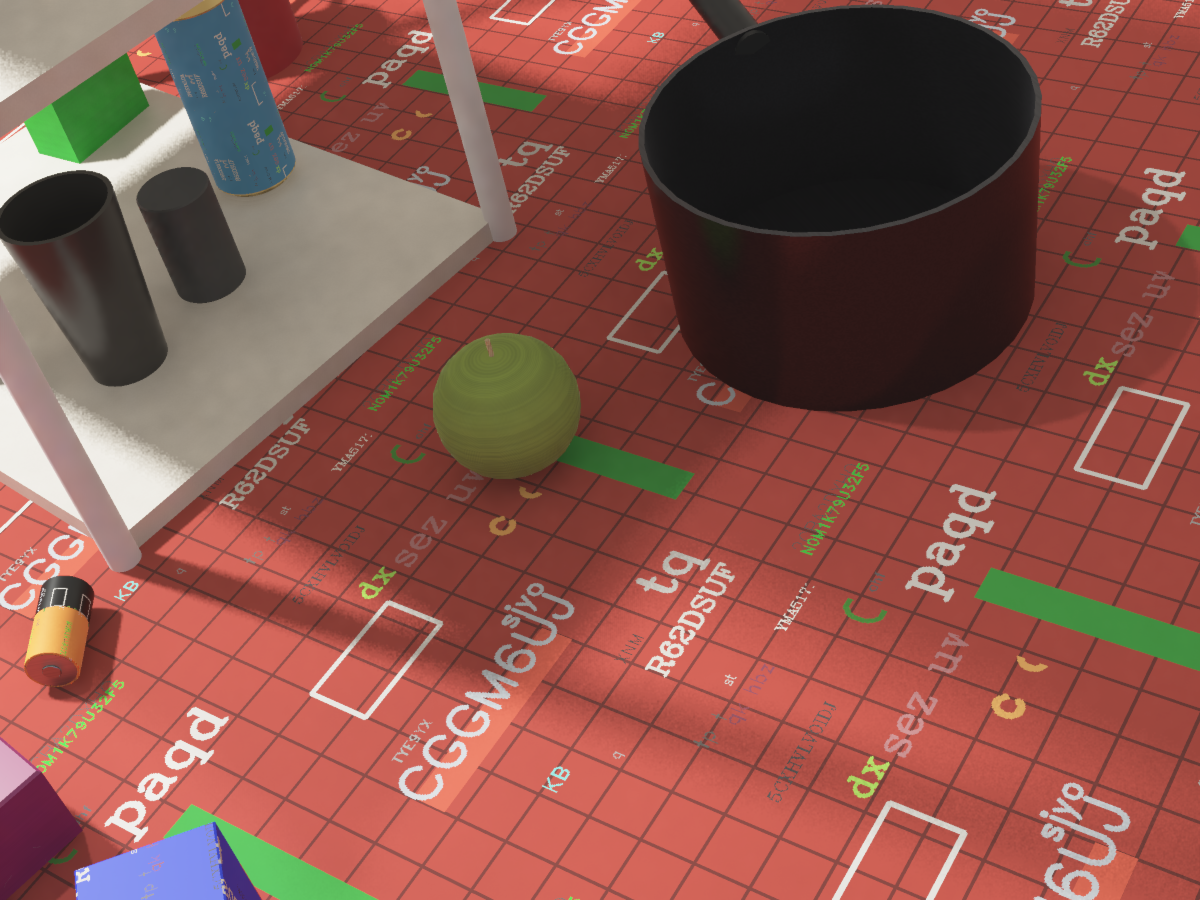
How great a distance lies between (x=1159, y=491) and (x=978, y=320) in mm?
122

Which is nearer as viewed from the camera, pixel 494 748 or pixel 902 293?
pixel 494 748

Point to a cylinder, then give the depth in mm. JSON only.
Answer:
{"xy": [191, 234], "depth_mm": 964}

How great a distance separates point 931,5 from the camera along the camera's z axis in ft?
3.65

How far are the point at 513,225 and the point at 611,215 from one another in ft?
0.19

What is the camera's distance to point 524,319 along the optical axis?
95.6cm

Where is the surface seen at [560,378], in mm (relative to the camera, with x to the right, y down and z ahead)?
(-19, -35, 834)

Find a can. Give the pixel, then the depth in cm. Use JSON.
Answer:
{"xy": [227, 98], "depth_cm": 101.6}

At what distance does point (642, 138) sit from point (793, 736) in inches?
12.50

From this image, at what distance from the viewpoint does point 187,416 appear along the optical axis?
3.040 feet

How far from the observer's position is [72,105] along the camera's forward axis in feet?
3.66

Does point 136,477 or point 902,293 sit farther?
point 136,477

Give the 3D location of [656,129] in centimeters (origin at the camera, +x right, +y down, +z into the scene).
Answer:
(3.0, -16.8, 88.8)

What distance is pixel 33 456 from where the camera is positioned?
0.93m

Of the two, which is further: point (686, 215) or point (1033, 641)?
point (686, 215)

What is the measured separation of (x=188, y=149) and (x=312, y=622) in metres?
0.44

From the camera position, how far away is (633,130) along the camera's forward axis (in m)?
1.07

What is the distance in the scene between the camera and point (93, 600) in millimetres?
847

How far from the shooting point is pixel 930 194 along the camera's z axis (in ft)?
3.17
